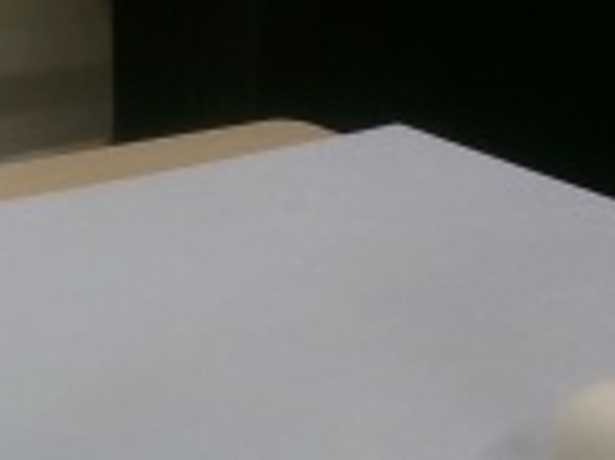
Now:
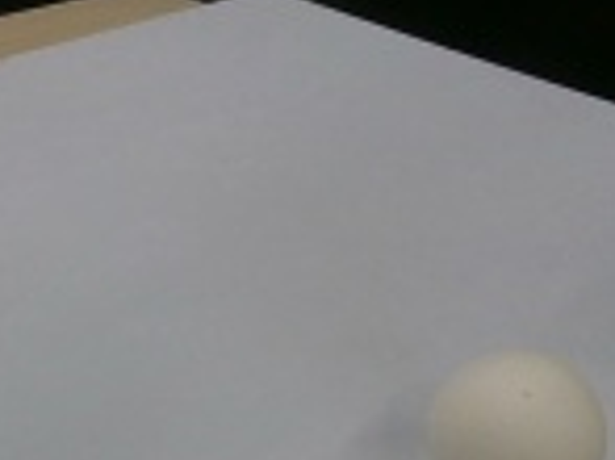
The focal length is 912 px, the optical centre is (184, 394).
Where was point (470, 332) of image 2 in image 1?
[578, 385]
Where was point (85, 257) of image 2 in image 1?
[269, 311]
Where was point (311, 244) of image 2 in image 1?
[446, 315]
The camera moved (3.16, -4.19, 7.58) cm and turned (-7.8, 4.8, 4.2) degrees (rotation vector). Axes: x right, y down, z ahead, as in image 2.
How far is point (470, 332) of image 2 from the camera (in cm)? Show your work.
Match in image 1: (578, 385)
Lens distortion: small
Corrected for the turn = (578, 385) rotated by (7.8, -4.8, -4.2) degrees = (488, 237)
Shift in y = 237 − 332 = -95 px
Pixels from centre = 237 − 394 = -157 px
Depth = (focal length × move down − pixels from centre × move ahead) / shift = (912 × (-4.19) − (-157) × 7.58) / (-95) = (-3821.28 − (-1190.06)) / (-95) = -2631.22 / (-95) = 27.7 cm
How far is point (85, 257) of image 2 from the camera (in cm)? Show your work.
Match in image 1: (269, 311)
Lens distortion: small
Corrected for the turn = (269, 311) rotated by (7.8, -4.8, -4.2) degrees = (182, 181)
Shift in x = 182 − 85 = 97 px
Pixels from centre = 182 − 184 = -2 px
Depth = (focal length × move right − pixels from centre × move ahead) / shift = (912 × 3.16 − (-2) × 7.58) / 97 = (2881.92 − (-15.16)) / 97 = 2897.08 / 97 = 29.9 cm
